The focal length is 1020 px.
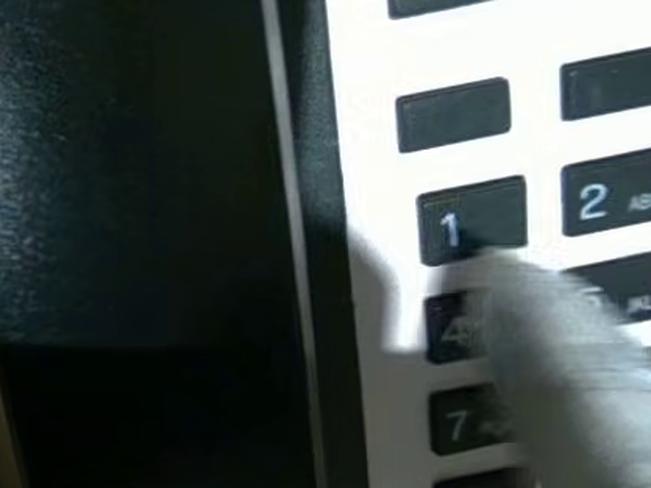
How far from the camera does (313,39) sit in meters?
0.140

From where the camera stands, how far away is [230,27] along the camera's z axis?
4.28 inches

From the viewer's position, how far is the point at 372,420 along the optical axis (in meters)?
0.158

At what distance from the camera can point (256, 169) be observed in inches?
4.22

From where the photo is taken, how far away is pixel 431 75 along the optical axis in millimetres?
147

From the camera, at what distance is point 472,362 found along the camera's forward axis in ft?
0.526

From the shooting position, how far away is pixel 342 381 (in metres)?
0.154

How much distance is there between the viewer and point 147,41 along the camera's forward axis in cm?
10.5

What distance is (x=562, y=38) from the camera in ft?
0.496
